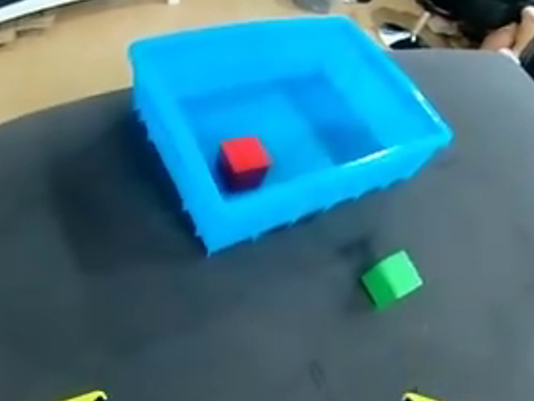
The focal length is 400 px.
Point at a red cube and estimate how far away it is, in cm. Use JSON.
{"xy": [239, 159], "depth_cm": 28.8}
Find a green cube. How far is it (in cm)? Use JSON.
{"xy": [391, 279], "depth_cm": 27.9}
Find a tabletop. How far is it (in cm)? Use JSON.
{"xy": [8, 283], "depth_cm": 24.5}
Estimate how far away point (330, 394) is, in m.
0.263
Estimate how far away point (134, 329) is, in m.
0.254
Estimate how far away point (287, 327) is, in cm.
27.8
